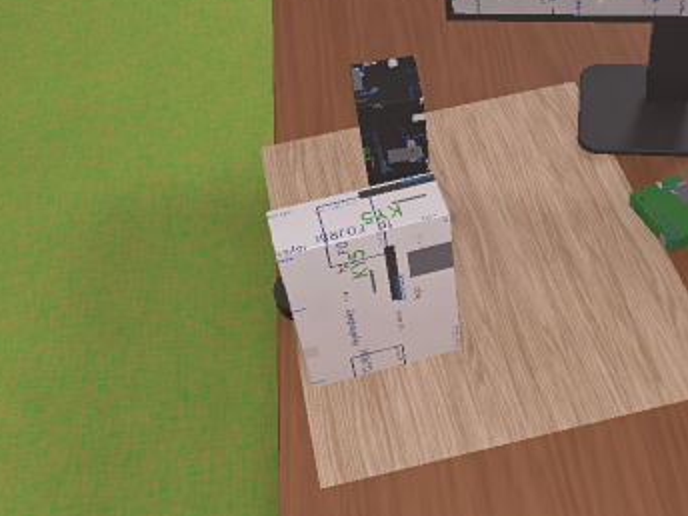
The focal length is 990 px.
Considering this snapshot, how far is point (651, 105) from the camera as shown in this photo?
1231 mm

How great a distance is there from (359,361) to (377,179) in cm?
20.5

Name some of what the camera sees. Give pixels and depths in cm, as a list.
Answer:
- box (675, 213): 109.2 cm

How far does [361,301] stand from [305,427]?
0.15 m

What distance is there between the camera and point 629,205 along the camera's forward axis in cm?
113.6

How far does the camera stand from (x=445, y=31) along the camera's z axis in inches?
55.44

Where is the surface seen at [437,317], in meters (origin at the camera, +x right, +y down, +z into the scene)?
(0.093, 0.059, 0.986)

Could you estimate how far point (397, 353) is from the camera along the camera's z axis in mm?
1015

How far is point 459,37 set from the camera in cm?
139.5

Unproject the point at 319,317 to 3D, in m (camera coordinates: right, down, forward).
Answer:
(-0.023, 0.056, 0.948)

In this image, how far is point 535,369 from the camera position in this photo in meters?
1.00

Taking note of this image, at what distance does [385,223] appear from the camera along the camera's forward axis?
34.89 inches

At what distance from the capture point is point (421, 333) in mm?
1000
